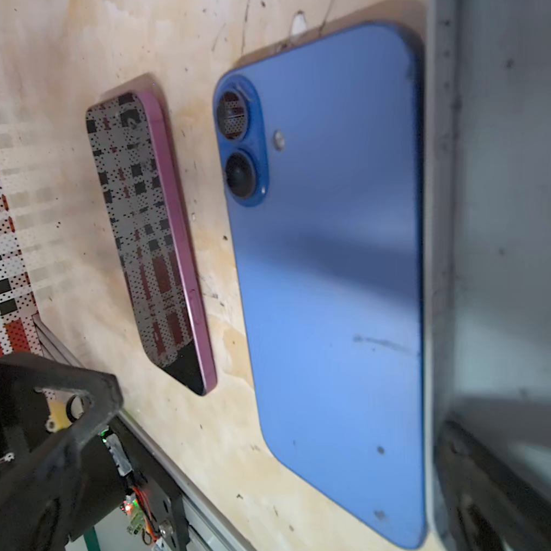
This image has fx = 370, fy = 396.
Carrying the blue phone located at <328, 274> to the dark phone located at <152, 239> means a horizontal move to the left in the frame.
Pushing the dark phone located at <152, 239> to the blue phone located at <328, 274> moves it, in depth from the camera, closer
